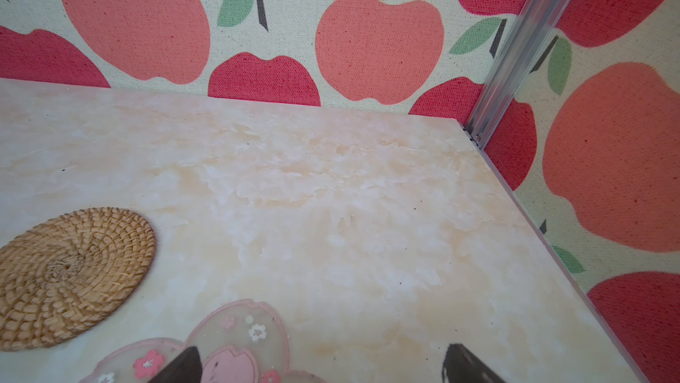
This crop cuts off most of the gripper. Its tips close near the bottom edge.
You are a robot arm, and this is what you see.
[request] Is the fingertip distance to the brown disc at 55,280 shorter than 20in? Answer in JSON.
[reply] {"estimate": true}
